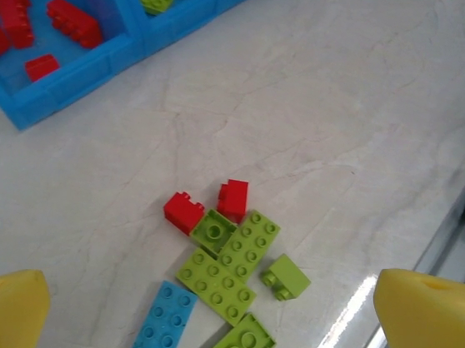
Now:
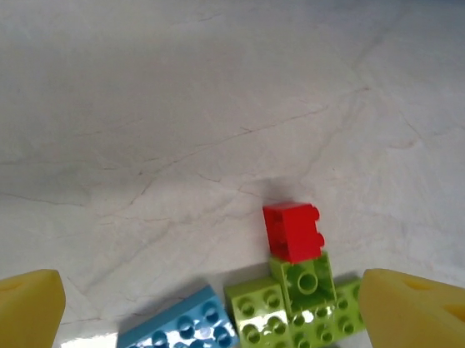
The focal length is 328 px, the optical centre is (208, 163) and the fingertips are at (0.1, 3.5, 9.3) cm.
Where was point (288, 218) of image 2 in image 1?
[171, 208]
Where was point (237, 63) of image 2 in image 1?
[95, 155]
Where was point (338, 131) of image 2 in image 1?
[178, 146]
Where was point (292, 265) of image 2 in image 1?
[195, 230]
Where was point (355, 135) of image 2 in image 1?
[190, 141]
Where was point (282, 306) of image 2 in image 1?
[207, 257]
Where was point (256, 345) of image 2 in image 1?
[208, 290]
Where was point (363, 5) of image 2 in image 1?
[145, 78]
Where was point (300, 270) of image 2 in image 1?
[204, 228]
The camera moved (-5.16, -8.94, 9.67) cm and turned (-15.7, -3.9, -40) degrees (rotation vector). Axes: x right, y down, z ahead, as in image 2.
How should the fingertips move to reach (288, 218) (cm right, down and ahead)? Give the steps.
Match in image 1: (171, 208)
Lens distortion: small
With the camera's turn undone = (171, 208) rotated by (15.7, 3.9, 40) degrees = (202, 98)
Disparity in y = 98 - 218 = -120 px
Pixels from centre = 98 - 163 = -65 px
Depth = (focal length * move down - pixels from centre * move ahead) / disparity = (328 * (-8.94) - (-65) * 9.67) / (-120) = (-2932.32 - (-628.55)) / (-120) = -2303.77 / (-120) = 19.2 cm
Right of the camera = (x - centre x) * depth / focal length = (288 - 208) * 19.2 / 328 = 4.7 cm
Down from the camera = (y - centre y) * depth / focal length = (218 - 163) * 19.2 / 328 = 3.2 cm
Offset = (right, down, depth) - fingertips = (4.7, 3.2, 19.2) - (0.1, 3.5, 9.3) = (4.6, -0.3, 9.9) cm
Between the fingers? no
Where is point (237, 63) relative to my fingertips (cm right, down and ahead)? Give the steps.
Match in image 1: (95, 155)
Lens distortion: small
With the camera's turn undone = (95, 155) rotated by (15.7, 3.9, 40) degrees = (175, 1)
Disparity in x = 175 - 237 = -62 px
Pixels from centre = 175 - 208 = -33 px
Depth = (focal length * move right - pixels from centre * move ahead) / disparity = (328 * (-5.16) - (-33) * 9.67) / (-62) = (-1692.48 - (-319.11)) / (-62) = -1373.37 / (-62) = 22.2 cm
Right of the camera = (x - centre x) * depth / focal length = (237 - 208) * 22.2 / 328 = 2.0 cm
Down from the camera = (y - centre y) * depth / focal length = (63 - 163) * 22.2 / 328 = -6.8 cm
Offset = (right, down, depth) - fingertips = (2.0, -6.8, 22.2) - (0.1, 3.5, 9.3) = (1.9, -10.3, 12.9) cm
Between the fingers? no
